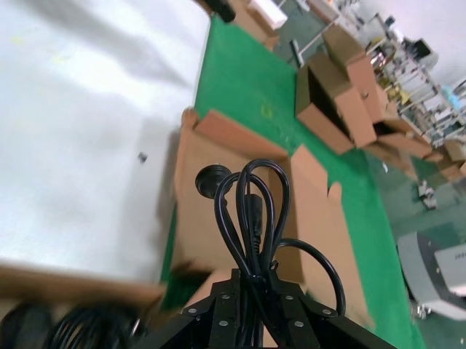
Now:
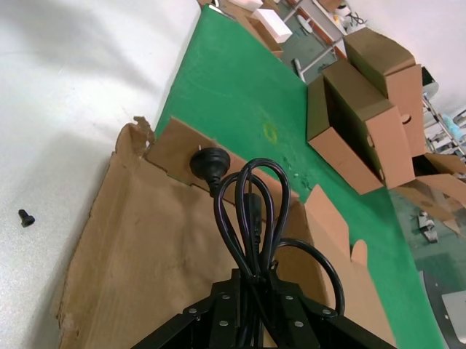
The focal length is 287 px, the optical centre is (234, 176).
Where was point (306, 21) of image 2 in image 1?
[303, 1]
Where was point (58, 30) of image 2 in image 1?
[131, 53]
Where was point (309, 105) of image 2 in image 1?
[297, 87]
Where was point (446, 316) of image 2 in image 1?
[437, 269]
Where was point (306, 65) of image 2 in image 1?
[305, 44]
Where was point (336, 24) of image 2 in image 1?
[330, 5]
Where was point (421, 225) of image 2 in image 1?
[420, 193]
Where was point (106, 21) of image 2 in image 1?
[154, 42]
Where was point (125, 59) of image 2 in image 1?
[169, 68]
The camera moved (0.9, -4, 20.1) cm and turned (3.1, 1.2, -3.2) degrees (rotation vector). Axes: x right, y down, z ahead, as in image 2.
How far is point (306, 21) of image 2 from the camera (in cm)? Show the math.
Same point in image 1: (303, 1)
Lens distortion: small
Corrected for the turn = (303, 1) rotated by (-3.1, -1.2, 3.2) degrees = (304, 26)
Disparity in y = 26 - 21 = 5 px, too small to triangulate
Estimated depth: about 458.1 cm
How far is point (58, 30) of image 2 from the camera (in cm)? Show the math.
Same point in image 1: (131, 53)
Lens distortion: small
Corrected for the turn = (131, 53) rotated by (-3.1, -1.2, 3.2) degrees = (133, 65)
Disparity in x = 133 - 58 = 75 px
Pixels from centre = 133 - 234 = -101 px
Depth = (focal length * move right - pixels from centre * move ahead) / disparity = (287 * 0.9 - (-101) * 20.1) / 75 = (258.3 - (-2030.1)) / 75 = 2288.4 / 75 = 30.5 cm
